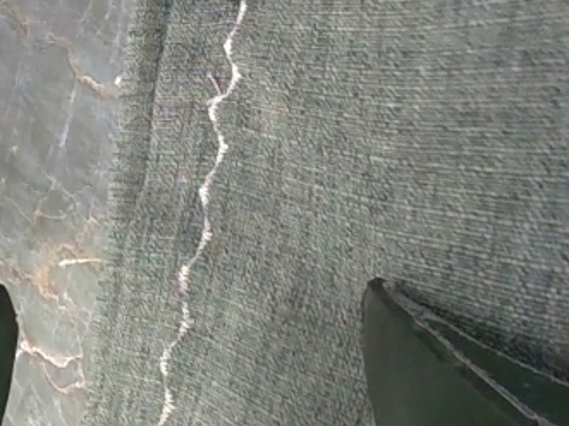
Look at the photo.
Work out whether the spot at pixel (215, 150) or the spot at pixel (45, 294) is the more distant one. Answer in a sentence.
Comparing the spot at pixel (45, 294) and the spot at pixel (215, 150), the more distant object is the spot at pixel (45, 294).

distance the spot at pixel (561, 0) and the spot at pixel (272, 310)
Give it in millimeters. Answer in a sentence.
The direct distance between the spot at pixel (561, 0) and the spot at pixel (272, 310) works out to 89 mm.

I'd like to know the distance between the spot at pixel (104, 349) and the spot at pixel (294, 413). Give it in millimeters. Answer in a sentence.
Going straight from the spot at pixel (104, 349) to the spot at pixel (294, 413) covers 71 mm.

